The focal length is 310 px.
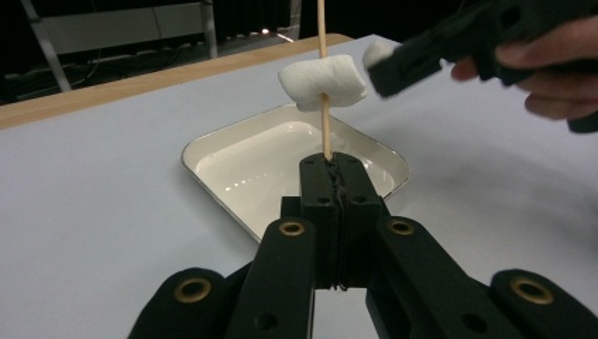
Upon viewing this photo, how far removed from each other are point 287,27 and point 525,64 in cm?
261.8

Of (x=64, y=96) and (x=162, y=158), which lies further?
(x=64, y=96)

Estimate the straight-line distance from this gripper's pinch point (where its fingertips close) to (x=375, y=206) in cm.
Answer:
3.7

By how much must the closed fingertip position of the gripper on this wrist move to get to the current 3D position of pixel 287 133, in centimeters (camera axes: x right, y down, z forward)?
(-2.2, -4.4, 19.8)

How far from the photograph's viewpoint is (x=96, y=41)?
55.39 inches

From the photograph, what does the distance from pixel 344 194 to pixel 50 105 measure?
0.42 metres

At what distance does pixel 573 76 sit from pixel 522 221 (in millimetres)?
117

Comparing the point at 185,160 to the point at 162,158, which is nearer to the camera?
the point at 185,160

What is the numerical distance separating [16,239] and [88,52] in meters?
1.93

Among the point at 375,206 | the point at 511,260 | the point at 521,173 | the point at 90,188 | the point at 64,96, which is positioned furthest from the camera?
the point at 64,96

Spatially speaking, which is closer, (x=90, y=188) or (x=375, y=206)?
(x=375, y=206)

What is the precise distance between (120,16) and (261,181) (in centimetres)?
158.0

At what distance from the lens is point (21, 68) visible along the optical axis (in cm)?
152.5

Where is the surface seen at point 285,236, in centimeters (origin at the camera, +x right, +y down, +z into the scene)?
(-0.3, 1.5, 7.0)

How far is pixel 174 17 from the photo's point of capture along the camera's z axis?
61.20 inches

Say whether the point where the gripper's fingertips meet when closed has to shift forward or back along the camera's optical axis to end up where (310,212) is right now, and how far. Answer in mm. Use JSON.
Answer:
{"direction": "back", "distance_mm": 35}

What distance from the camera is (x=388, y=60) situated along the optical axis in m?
0.19

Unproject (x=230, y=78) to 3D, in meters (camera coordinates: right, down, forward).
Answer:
(-0.091, -0.122, 0.406)

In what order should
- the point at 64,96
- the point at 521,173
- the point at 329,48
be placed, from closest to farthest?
the point at 521,173 < the point at 64,96 < the point at 329,48

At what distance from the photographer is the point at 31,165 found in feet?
0.83

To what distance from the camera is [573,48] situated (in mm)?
155

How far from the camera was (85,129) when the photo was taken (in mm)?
298

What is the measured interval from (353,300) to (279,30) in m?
2.62

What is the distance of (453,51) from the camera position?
0.17 metres

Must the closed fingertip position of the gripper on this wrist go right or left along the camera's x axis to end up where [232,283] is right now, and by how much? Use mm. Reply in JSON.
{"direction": "left", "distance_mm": 24}

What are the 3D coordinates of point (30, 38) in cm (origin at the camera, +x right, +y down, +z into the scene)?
(-126.3, -61.6, 143.0)

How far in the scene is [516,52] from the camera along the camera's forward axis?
0.17 meters
